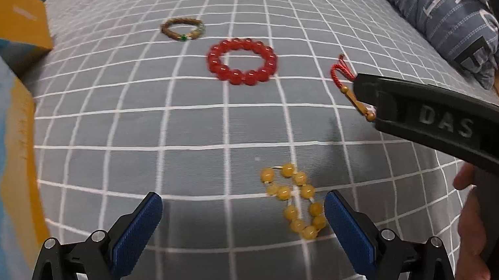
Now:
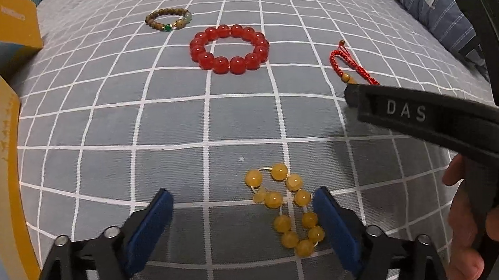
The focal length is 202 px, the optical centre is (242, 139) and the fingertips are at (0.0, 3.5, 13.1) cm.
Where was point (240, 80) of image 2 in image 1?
[253, 91]
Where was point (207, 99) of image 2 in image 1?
[225, 107]
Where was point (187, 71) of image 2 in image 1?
[206, 81]
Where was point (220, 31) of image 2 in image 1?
[233, 44]
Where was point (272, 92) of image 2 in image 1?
[280, 102]
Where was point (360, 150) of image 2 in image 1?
[355, 152]
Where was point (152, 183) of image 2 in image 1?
[179, 180]
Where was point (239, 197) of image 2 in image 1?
[256, 190]
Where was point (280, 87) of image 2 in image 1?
[287, 98]
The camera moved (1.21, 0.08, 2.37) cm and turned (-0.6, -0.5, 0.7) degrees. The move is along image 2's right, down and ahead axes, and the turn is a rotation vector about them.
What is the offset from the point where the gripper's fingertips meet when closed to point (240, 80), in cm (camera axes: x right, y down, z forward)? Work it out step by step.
Same point in image 1: (253, 91)
Lens distortion: small
Without the rotation = (253, 91) rotated by (0.6, 0.5, -0.7) degrees = (254, 89)
Shift in x = 254 - 240 = 14 px
Pixels from centre = 254 - 242 = 12 px
Depth = (focal length * move right - pixels from centre * move ahead) / shift = (202 * 1.21 - 12 * 2.37) / 14 = (244.42 - 28.44) / 14 = 215.98 / 14 = 15.4 cm
Right of the camera = (x - centre x) * depth / focal length = (240 - 242) * 15.4 / 202 = -0.2 cm
Down from the camera = (y - centre y) * depth / focal length = (80 - 139) * 15.4 / 202 = -4.5 cm
Offset = (right, down, depth) - fingertips = (-0.2, -4.5, 15.4) - (0.0, 3.5, 13.1) = (-0.2, -8.0, 2.3) cm
If I closed now, would that point be between the fingertips? no
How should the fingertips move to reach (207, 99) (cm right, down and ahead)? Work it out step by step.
Same point in image 1: (225, 107)
Lens distortion: small
Without the rotation = (225, 107) rotated by (0.6, 0.5, -0.7) degrees = (226, 105)
Shift in x = 226 - 207 = 19 px
Pixels from centre = 226 - 242 = -16 px
Depth = (focal length * move right - pixels from centre * move ahead) / shift = (202 * 1.21 - (-16) * 2.37) / 19 = (244.42 - (-37.92)) / 19 = 282.34 / 19 = 14.9 cm
Right of the camera ≈ -2.7 cm
Down from the camera ≈ -3.0 cm
Offset = (right, down, depth) - fingertips = (-2.7, -3.0, 14.9) - (0.0, 3.5, 13.1) = (-2.7, -6.5, 1.8) cm
If I closed now, would that point be between the fingertips? no
